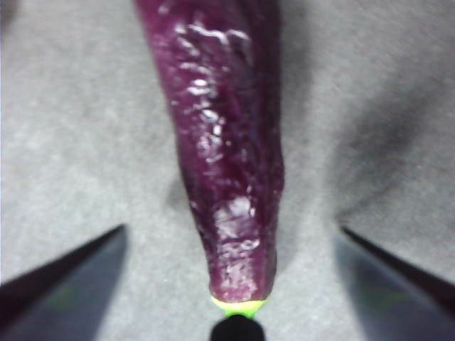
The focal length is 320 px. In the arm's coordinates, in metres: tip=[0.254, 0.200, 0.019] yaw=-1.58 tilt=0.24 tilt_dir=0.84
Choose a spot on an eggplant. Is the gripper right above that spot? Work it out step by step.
Eggplant: at (223, 142)
Where the gripper would land: (232, 231)
Offset right in the picture ≈ 0.002 m
Offset up in the picture ≈ 0.040 m
Picture right, in the arm's axes = (cos(yaw), sin(yaw)) = (cos(-1.58), sin(-1.58)) = (-0.009, -1.000)
Picture up, in the arm's axes = (-sin(yaw), cos(yaw)) = (1.000, -0.009)
Move = offset right · picture right + offset up · picture up = 0.002 · (-0.009, -1.000) + 0.040 · (1.000, -0.009) = (0.040, -0.002) m
New position = tip + move = (0.254, 0.200) + (0.040, -0.002) = (0.294, 0.198) m
Distance to move = √(0.040² + (-0.002)²) = 0.040 m
Lined up (within 0.02 m)? 0.040 ≥ 0.02, so no
